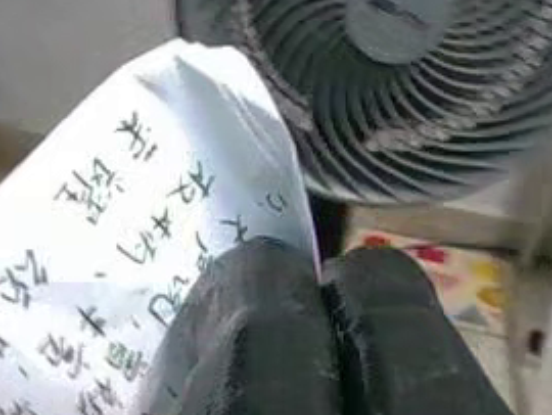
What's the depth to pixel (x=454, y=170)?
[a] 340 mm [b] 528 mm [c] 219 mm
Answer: b
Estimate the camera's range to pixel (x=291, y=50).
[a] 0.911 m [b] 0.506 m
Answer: b
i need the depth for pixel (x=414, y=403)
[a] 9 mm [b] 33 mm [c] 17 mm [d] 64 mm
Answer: d
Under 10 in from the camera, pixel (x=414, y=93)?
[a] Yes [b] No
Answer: b
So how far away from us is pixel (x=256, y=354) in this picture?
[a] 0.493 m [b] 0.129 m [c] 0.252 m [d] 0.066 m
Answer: d
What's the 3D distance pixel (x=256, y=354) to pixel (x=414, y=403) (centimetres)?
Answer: 1.3 cm
